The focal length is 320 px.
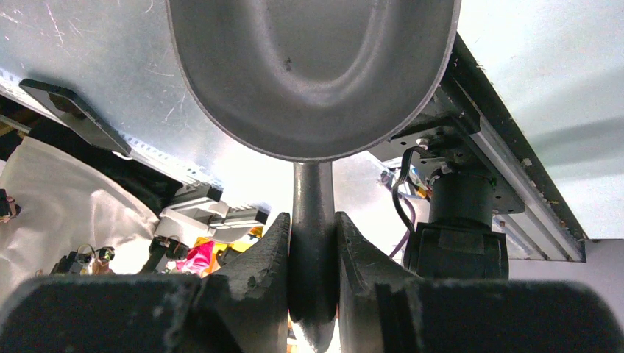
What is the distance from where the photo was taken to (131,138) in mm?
529

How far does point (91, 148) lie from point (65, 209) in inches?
6.22

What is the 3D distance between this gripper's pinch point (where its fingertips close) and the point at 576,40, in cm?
20.3

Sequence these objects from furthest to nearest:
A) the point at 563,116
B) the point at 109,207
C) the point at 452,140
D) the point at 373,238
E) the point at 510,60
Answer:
the point at 109,207 → the point at 373,238 → the point at 452,140 → the point at 563,116 → the point at 510,60

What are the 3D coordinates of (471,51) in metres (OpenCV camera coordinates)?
(0.112, -0.090, 0.225)

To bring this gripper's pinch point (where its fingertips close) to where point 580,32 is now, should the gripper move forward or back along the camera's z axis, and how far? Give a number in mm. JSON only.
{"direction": "forward", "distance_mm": 45}

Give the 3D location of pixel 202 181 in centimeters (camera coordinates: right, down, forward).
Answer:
(-22.3, 0.8, 63.2)

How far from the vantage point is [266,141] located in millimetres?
113

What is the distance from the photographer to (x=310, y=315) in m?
0.111

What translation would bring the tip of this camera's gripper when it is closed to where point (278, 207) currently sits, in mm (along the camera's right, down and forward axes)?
(-74, 44, 506)

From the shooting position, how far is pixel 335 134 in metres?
0.116

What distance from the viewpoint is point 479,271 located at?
0.872ft

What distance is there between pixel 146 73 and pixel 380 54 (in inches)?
12.77

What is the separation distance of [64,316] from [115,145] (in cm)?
60.4

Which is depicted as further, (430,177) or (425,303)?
(430,177)

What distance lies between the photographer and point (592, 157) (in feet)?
0.941

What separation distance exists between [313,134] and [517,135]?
280 millimetres

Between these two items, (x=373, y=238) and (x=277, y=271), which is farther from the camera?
(x=373, y=238)

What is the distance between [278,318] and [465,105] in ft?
0.843

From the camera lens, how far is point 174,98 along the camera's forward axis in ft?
1.252

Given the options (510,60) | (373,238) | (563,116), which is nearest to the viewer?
(510,60)

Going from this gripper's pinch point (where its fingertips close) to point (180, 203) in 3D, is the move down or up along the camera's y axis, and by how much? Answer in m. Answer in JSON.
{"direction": "down", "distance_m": 0.045}

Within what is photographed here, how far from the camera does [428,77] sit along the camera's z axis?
0.316ft

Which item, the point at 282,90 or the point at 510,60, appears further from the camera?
the point at 510,60

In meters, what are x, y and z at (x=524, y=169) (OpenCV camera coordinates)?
(0.238, -0.009, 0.357)

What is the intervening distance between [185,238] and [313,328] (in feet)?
2.914

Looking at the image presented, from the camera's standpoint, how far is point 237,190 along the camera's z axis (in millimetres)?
629
